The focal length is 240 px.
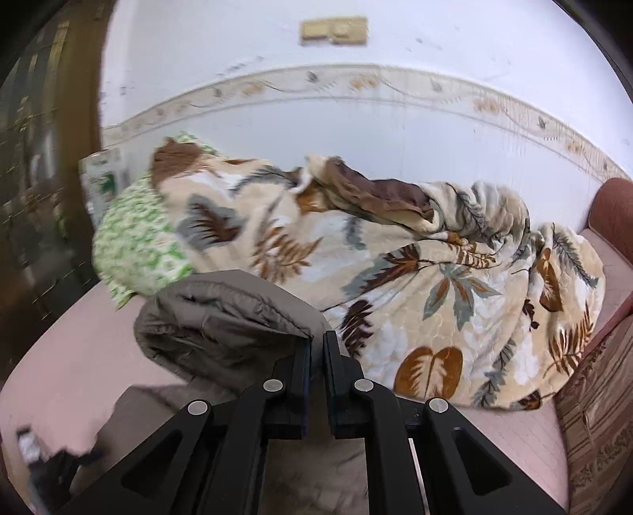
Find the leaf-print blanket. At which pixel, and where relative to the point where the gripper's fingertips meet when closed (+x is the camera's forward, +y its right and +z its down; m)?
(435, 277), offset (0.236, 0.201, -0.029)

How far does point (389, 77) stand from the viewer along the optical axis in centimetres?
40.7

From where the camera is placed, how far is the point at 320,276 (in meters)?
0.409

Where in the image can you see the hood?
[230, 313]

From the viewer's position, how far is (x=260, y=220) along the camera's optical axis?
43.5 cm

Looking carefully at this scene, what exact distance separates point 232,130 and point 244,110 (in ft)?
0.236

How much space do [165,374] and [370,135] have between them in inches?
27.28

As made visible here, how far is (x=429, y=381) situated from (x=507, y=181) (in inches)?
19.72

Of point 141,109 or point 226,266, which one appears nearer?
point 226,266

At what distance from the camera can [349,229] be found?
41.6cm

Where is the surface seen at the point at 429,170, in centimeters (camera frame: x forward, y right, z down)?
(49.3, 27.5, -24.3)

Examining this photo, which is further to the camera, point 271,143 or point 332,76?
point 271,143

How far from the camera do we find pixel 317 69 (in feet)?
1.452

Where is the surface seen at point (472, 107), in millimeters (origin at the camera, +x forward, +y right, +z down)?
(373, 367, -381)

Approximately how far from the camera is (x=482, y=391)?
0.967 ft

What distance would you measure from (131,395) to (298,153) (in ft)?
2.126

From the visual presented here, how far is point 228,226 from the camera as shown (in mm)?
429

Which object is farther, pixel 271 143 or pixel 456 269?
pixel 271 143

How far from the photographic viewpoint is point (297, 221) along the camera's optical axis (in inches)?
17.27
